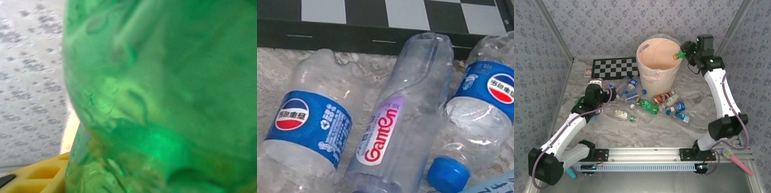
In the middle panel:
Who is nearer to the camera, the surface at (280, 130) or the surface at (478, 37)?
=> The surface at (280, 130).
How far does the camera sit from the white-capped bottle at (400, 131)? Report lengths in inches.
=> 10.4 inches.
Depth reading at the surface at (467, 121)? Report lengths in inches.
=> 11.6 inches.
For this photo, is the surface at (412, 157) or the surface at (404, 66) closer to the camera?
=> The surface at (412, 157).
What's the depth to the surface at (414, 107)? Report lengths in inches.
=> 11.0 inches.
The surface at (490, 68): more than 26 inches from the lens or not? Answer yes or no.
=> No.
